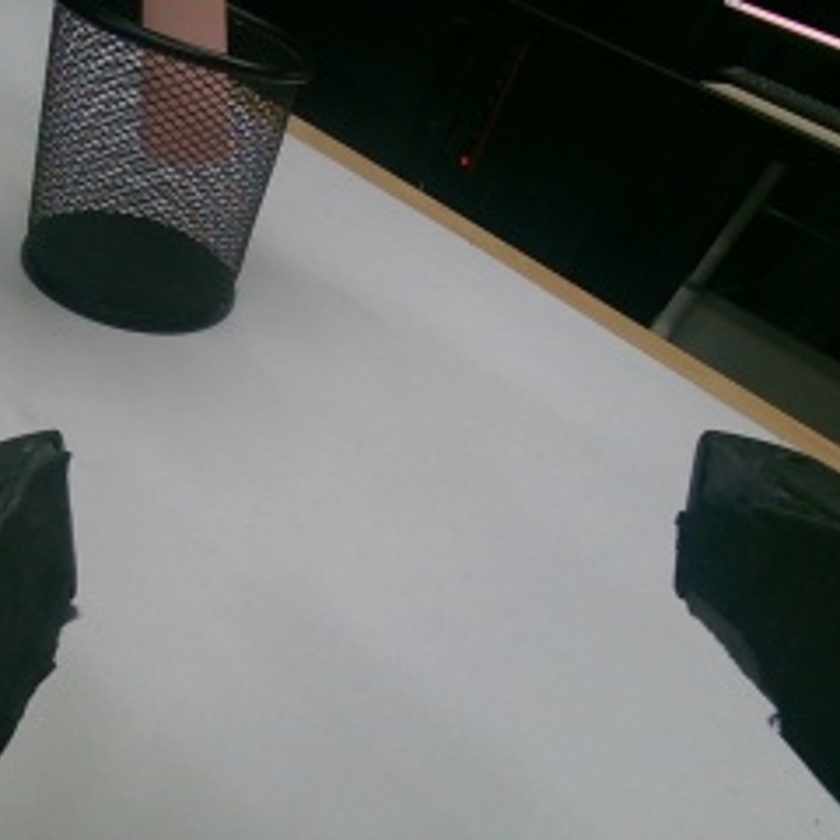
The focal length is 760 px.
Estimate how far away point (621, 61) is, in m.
1.052
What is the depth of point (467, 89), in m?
1.737
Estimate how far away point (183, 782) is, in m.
0.155
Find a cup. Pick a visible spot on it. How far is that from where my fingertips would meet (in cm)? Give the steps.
Where the fingertips would meet: at (373, 464), depth ≈ 11.2 cm
Cup: at (155, 180), depth ≈ 24.3 cm
Ahead = object depth − fingertip depth = 24.3 − 11.2 = 13.1 cm
Right of the fingertips ≈ -5.9 cm
Down from the fingertips ≈ -8.3 cm
Total distance = √(ahead² + right² + down²) = √(13.1² + (-5.9)² + (-8.3)²) = 16.6 cm
